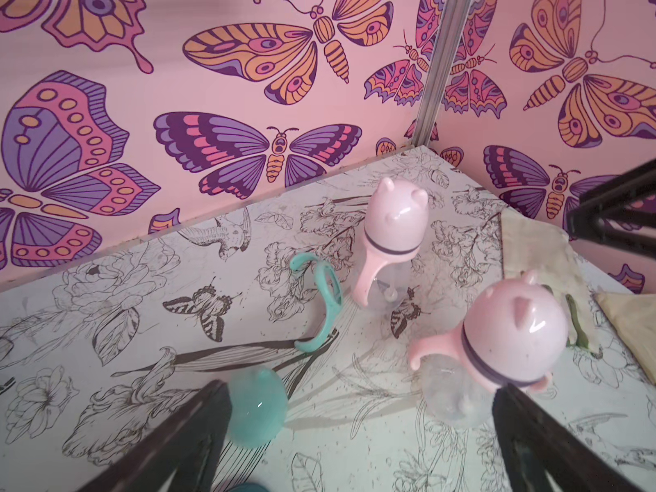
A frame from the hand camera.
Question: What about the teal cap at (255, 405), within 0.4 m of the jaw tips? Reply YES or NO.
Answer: YES

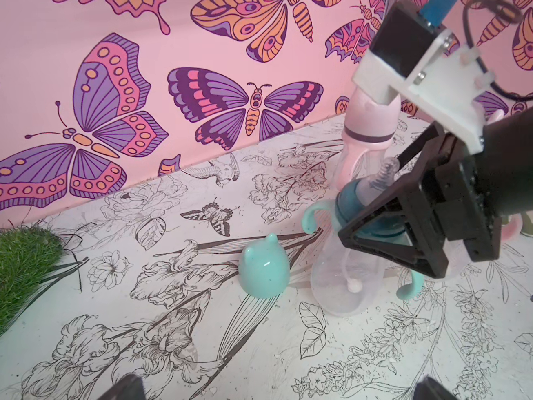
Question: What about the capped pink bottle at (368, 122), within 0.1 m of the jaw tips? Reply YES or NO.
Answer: NO

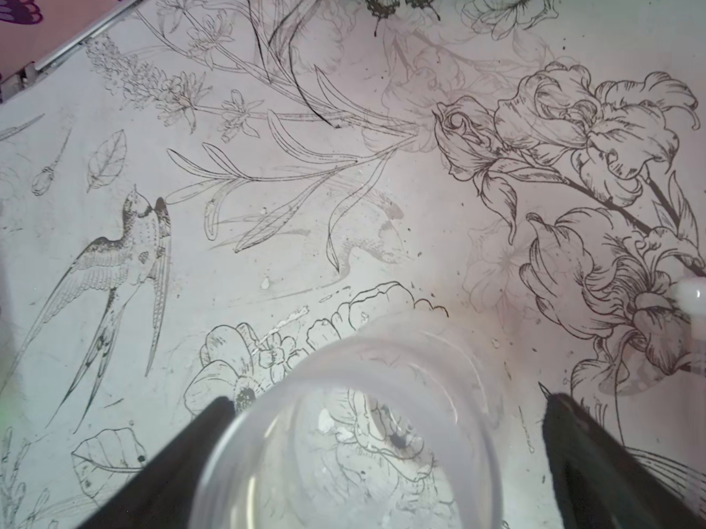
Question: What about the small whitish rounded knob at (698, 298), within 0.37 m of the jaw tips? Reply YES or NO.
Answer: YES

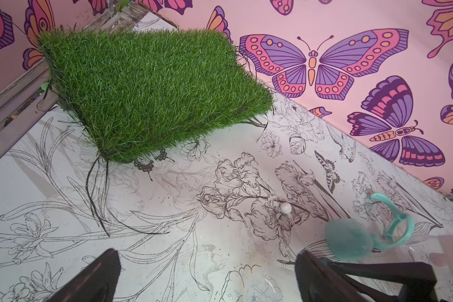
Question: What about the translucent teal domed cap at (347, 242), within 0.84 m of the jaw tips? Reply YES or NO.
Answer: YES

